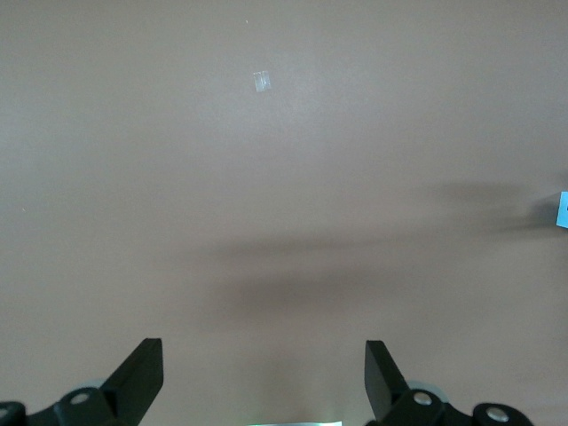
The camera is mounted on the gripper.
- From where the camera sits, does the spot at pixel <300, 76> lie nearer than the spot at pixel <237, 341>?
- yes
